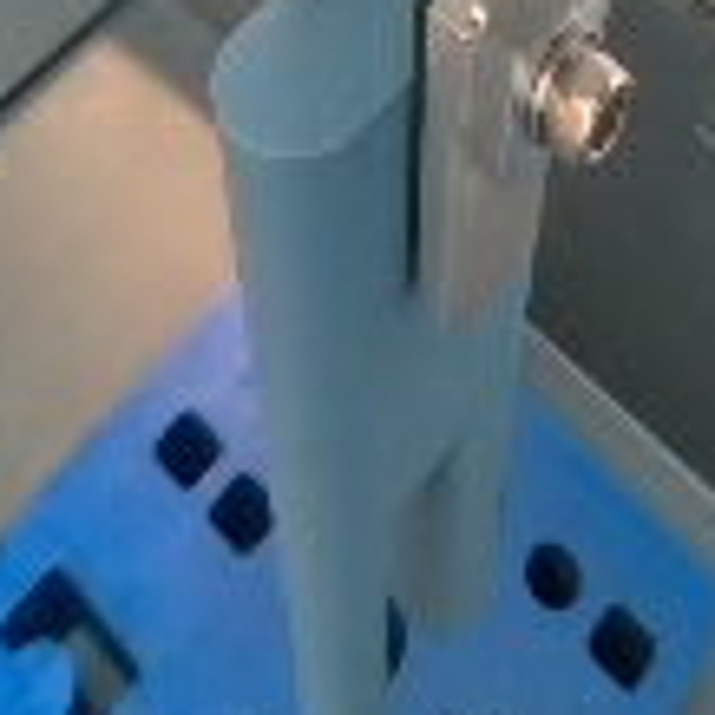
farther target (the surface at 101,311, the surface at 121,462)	surface at 101,311
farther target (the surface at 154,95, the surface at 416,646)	surface at 154,95
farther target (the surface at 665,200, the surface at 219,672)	surface at 665,200
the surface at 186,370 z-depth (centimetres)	43
